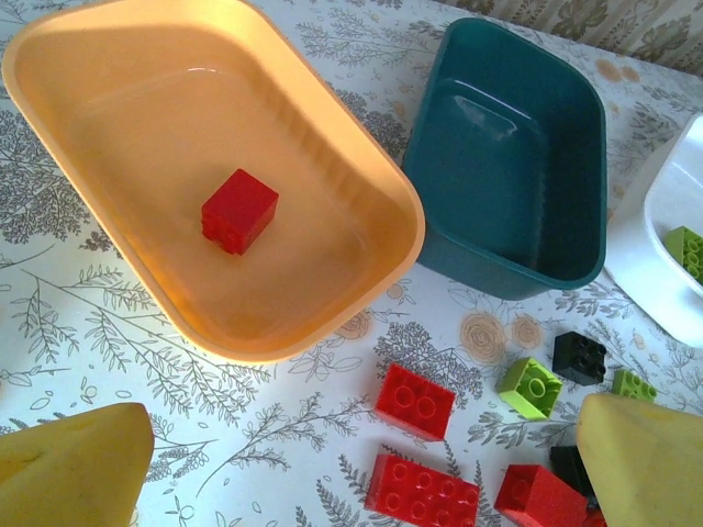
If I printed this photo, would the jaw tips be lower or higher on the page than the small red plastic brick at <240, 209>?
Lower.
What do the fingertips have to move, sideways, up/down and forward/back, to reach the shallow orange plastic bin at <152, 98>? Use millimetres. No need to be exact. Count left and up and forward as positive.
[153, 45, 267]
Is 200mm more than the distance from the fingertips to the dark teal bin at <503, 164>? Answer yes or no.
No.
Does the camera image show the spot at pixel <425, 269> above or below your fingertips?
Above.
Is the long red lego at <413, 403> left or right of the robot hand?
right
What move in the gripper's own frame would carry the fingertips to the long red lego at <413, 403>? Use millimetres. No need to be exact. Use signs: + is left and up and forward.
[-34, -123, 133]
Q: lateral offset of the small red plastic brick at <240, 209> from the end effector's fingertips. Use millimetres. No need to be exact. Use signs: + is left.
74
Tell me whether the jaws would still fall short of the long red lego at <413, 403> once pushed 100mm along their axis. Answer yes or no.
Yes.
